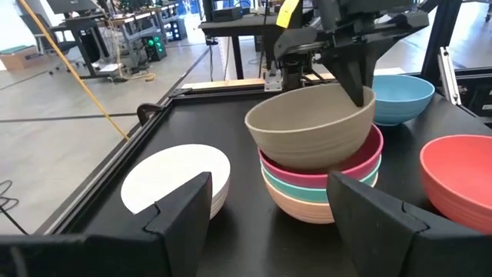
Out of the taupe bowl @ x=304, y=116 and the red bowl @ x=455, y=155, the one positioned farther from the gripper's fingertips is the red bowl.
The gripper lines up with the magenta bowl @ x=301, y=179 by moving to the right.
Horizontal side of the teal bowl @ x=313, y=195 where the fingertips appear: left
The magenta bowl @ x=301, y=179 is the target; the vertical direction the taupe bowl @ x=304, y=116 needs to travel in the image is down.
